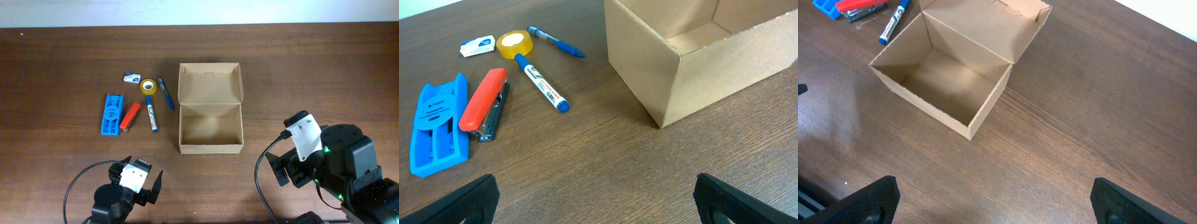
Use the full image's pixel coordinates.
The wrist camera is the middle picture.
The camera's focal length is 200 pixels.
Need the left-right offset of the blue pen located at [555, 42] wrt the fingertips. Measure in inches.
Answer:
Left by 2.8 inches.
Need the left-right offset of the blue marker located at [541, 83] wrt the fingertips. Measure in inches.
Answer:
Left by 3.0 inches.
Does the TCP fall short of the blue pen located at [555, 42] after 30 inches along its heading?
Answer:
No.
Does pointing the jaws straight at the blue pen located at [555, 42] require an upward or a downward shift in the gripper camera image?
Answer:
Up.
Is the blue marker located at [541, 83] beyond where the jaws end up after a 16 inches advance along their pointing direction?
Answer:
No.
